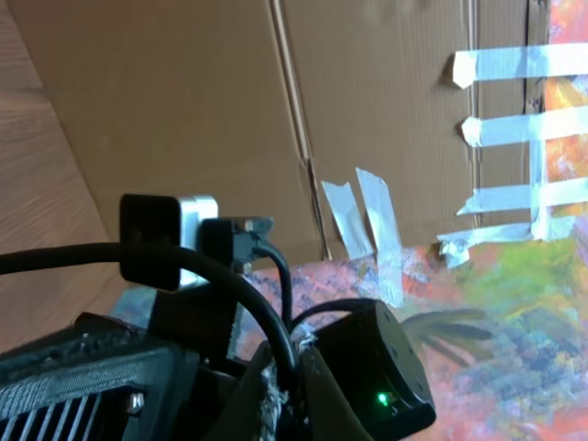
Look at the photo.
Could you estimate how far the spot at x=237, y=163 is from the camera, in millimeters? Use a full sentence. The spot at x=237, y=163 sits 756 mm from the camera.
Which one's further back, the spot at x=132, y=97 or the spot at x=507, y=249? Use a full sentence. As for the spot at x=132, y=97 and the spot at x=507, y=249, the farther away is the spot at x=507, y=249.
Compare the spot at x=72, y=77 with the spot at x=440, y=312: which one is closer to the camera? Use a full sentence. Measured from the camera, the closer of the spot at x=72, y=77 and the spot at x=440, y=312 is the spot at x=72, y=77.
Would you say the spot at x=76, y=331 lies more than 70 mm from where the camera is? yep
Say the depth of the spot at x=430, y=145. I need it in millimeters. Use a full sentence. In this image, the depth of the spot at x=430, y=145 is roughly 731 mm.
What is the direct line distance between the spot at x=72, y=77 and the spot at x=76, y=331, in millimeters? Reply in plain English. Straight-line distance, the spot at x=72, y=77 to the spot at x=76, y=331: 691 mm.
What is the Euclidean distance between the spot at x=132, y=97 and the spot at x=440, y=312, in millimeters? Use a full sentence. Measured point to point, the spot at x=132, y=97 and the spot at x=440, y=312 are 773 mm apart.
